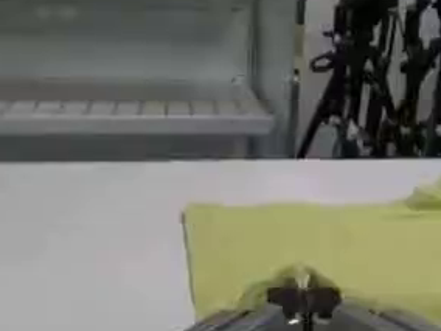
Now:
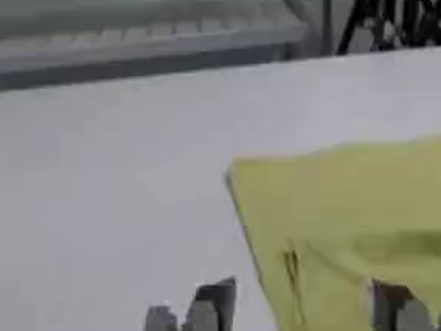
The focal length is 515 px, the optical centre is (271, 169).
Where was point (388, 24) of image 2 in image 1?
[353, 124]
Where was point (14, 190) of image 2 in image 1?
out of view
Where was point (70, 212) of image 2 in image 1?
out of view
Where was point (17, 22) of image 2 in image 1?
out of view
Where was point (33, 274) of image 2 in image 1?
out of view
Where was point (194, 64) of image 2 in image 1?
[158, 143]
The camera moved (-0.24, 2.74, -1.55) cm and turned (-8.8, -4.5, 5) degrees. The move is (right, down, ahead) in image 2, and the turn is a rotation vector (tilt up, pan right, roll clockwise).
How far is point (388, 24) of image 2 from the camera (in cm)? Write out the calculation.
Same point in image 1: (353, 124)
Lens distortion: small
Corrected for the turn = (353, 124) rotated by (8.8, 4.5, -5) degrees = (390, 32)
Disparity in y = 32 - 24 = 8 px, too small to triangulate
Depth by eye ≈ 128.3 cm
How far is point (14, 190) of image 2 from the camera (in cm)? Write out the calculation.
Same point in image 1: out of view, so can't triangulate
Depth by eye ≈ 44.8 cm
